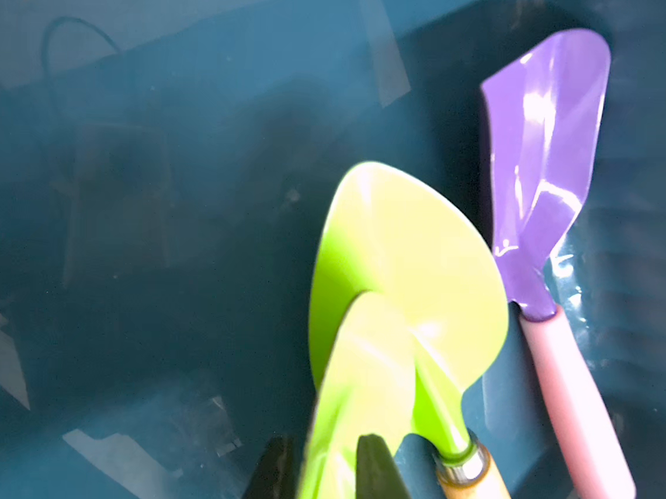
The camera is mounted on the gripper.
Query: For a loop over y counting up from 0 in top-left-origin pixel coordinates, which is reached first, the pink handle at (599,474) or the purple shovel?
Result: The purple shovel.
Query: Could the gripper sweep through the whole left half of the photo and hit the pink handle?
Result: No.
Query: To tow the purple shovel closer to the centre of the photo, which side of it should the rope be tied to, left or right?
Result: Left.
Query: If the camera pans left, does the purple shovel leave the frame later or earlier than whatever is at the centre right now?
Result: Earlier.
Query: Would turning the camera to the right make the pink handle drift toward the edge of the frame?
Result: No.
